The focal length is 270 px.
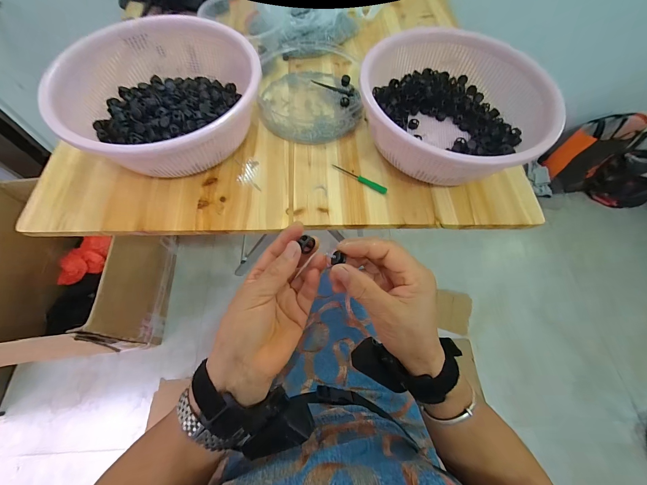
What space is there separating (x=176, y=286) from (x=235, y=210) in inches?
37.13

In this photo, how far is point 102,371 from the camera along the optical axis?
39.16 inches

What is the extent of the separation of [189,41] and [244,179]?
35.3 centimetres

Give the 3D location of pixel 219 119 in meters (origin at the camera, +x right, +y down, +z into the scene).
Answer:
(-0.129, -0.153, 0.339)

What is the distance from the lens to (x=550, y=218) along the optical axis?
1.323 meters

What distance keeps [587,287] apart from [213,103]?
1.699m

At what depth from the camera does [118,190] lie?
41.0 centimetres

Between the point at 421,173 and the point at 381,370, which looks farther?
the point at 421,173

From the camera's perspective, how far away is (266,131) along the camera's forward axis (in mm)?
473

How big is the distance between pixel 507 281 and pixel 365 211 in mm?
1206

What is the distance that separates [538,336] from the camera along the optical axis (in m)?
1.235

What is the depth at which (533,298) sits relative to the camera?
1249mm

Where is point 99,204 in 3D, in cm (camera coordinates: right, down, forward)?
(-32.9, -5.6, 39.9)

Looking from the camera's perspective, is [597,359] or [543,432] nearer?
[543,432]

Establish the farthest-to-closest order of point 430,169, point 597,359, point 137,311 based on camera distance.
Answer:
point 597,359 > point 137,311 > point 430,169

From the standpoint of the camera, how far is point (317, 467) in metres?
0.223

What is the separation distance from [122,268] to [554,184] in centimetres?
181.3

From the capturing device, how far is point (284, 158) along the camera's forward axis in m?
0.449

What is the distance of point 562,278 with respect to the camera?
4.002 ft

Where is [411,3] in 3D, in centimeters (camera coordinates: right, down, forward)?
(21.9, -59.3, 67.2)

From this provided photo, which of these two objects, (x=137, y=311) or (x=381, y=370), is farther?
(x=137, y=311)

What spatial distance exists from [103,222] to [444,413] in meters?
0.486

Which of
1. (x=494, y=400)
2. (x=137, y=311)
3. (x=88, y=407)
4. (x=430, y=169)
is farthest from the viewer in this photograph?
(x=494, y=400)
